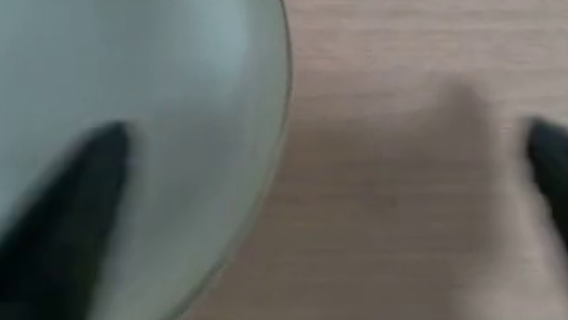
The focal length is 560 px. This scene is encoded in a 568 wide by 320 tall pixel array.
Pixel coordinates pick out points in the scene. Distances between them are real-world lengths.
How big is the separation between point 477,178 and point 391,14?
0.052 meters

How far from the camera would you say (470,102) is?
0.151 metres

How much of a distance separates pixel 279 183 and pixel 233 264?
0.077 feet

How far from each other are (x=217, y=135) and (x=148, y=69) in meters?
0.028

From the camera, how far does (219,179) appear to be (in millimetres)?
146

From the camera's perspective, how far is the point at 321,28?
15.9 cm

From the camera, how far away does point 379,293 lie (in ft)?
0.450

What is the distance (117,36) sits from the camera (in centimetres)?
15.9

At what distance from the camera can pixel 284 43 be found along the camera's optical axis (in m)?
0.155

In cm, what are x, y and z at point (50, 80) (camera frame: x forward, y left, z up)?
(15.5, 6.4, 2.2)

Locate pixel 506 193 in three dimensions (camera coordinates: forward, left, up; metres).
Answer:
(0.144, -0.057, -0.009)

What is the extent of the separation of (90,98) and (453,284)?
0.106 meters

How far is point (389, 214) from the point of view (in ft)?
0.468

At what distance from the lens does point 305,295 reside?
13.7cm

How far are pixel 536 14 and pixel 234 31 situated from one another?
86 mm

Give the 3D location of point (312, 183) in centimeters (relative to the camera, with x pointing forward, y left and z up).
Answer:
(14.5, -0.7, -0.6)

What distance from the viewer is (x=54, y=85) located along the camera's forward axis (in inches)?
6.08

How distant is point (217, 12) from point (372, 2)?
0.146 ft
